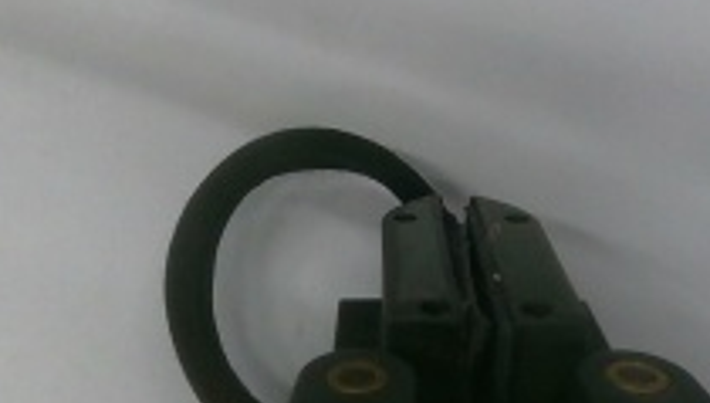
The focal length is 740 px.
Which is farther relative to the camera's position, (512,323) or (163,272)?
(163,272)

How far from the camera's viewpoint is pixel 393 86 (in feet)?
0.43

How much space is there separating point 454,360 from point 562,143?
60 mm

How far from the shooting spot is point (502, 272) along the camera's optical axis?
8.5 cm

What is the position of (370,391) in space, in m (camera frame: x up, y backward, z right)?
(-0.019, -0.071, 0.002)

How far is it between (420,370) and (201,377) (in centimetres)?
4.2

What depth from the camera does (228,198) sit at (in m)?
0.12

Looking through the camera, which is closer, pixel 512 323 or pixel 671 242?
pixel 512 323

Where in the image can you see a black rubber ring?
(204, 276)

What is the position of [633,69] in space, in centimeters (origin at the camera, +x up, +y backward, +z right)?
(2.3, -12.9, 5.0)

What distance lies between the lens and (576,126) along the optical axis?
0.13 m

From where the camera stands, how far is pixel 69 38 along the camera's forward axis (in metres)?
0.14

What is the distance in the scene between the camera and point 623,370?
7.4 cm

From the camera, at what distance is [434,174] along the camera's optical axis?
0.404 ft

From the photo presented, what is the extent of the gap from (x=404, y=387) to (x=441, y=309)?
0.039 ft

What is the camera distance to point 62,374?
11.9 centimetres
